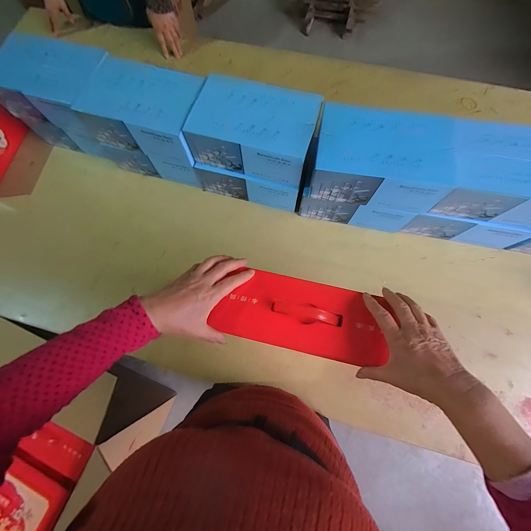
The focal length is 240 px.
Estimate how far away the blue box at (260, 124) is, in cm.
62.7
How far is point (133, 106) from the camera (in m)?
0.61
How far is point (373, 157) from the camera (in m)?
0.54
